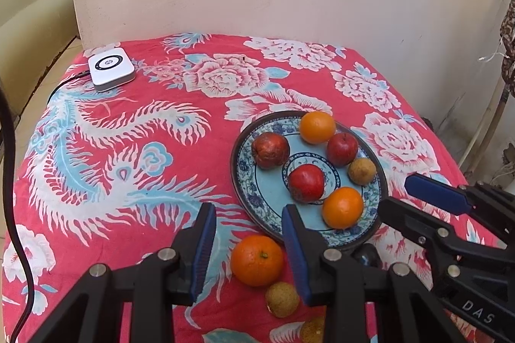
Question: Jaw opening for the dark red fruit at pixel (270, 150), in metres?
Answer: 0.031

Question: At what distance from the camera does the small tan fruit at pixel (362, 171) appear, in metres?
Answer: 0.188

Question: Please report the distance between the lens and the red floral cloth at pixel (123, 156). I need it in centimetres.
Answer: 19.6

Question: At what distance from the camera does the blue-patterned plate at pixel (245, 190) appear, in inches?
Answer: 7.1

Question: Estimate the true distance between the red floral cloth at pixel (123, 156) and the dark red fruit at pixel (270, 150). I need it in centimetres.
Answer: 13.3

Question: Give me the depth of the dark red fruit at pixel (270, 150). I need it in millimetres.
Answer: 183

